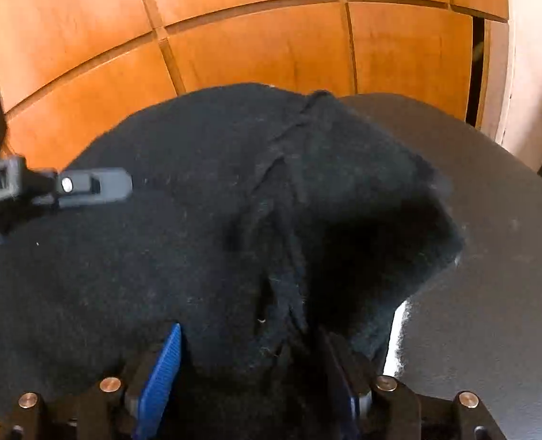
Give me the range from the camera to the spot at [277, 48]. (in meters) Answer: 0.672 meters
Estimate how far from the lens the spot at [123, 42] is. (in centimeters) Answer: 51.8 centimeters
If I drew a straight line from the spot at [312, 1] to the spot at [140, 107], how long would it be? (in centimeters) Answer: 52.8 centimeters
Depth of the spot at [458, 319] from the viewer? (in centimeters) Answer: 19.4 centimeters
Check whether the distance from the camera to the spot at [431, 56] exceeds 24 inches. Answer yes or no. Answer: yes
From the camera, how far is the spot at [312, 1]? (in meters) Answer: 0.613 meters
